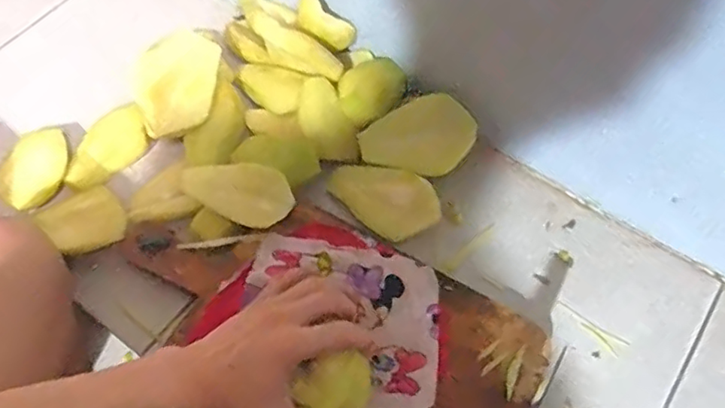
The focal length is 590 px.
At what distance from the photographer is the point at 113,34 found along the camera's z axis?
2.560 ft

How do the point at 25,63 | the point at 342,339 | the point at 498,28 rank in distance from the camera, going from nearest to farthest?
the point at 342,339 < the point at 498,28 < the point at 25,63

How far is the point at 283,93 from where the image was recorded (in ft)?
2.121

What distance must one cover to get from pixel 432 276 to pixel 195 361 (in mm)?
219

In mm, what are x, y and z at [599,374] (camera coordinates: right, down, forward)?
(211, 152, 526)

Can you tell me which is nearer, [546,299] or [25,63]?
[546,299]

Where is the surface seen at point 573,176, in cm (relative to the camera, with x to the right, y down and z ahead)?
(21.8, -2.8, 61.1)

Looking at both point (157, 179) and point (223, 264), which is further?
point (157, 179)

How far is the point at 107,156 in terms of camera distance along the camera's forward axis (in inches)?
24.48

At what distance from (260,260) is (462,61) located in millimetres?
294

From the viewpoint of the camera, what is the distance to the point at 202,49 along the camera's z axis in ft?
1.939

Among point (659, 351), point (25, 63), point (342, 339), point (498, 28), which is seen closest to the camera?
point (342, 339)

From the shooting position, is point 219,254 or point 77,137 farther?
point 77,137

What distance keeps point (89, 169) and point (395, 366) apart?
1.179ft

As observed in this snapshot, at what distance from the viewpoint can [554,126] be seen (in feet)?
1.980

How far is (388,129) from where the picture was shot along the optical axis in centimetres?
59.5

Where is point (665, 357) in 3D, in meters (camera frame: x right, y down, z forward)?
(0.276, 0.139, 0.538)

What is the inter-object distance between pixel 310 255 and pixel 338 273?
1.21 inches

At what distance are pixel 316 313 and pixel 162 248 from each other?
194mm

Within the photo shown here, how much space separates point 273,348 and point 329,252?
127 mm

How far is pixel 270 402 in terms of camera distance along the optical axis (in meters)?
0.438

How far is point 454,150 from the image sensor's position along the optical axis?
584 mm

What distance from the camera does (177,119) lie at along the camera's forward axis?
566 mm
